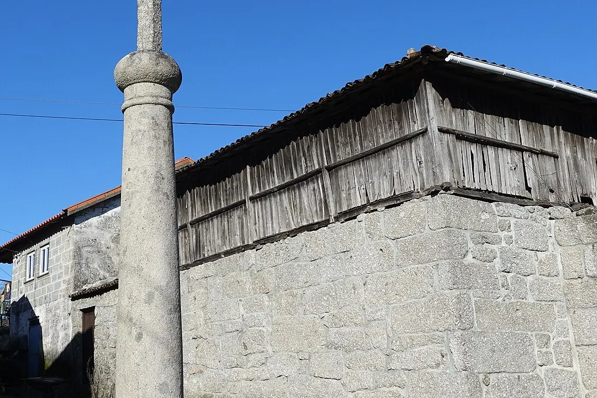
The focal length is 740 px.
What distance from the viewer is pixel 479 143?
958 centimetres

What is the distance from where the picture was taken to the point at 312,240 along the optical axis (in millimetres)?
10849

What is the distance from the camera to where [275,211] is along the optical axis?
11.8m

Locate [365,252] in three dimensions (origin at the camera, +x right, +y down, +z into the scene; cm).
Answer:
(86, 70, 986)

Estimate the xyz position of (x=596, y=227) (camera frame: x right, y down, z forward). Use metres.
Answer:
(3.80, 0.35, 10.00)

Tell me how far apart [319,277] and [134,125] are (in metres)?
6.98

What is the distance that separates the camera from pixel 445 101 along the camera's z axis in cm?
941

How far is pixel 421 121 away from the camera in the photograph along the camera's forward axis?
9.30 metres

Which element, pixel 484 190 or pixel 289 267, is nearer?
pixel 484 190

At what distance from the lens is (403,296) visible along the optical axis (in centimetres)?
916

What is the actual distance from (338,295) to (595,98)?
4350 mm

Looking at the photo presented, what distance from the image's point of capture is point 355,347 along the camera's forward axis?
9881mm

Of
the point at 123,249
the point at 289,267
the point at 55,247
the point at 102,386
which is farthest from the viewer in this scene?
the point at 55,247

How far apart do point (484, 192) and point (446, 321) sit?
1756mm

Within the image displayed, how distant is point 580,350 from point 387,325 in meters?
2.38

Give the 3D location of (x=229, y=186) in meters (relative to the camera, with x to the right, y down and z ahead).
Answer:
(-1.23, -0.22, 12.94)

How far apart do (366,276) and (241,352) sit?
3412mm

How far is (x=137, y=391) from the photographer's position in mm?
3549

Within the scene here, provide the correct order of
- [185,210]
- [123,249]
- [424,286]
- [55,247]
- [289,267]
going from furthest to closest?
[55,247] → [185,210] → [289,267] → [424,286] → [123,249]

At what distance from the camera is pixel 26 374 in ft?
76.1

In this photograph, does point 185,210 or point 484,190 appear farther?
point 185,210

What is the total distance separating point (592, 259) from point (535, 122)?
6.40ft

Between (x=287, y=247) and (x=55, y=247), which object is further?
(x=55, y=247)
